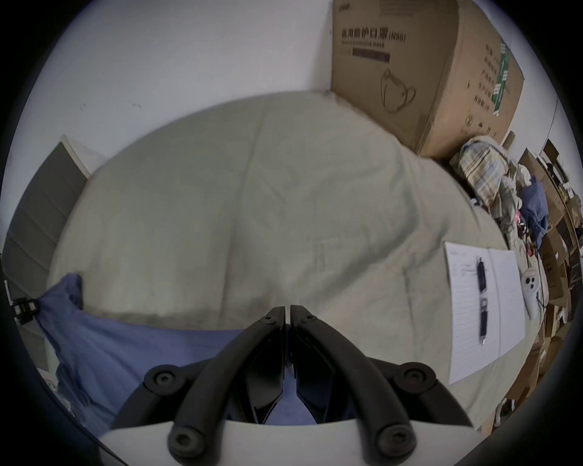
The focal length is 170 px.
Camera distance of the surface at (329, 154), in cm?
It's roughly 29.3 cm from the lens.
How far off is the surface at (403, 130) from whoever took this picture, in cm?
Maybe 33.3 cm.
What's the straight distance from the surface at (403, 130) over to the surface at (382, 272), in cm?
It comes to 39.2 cm.
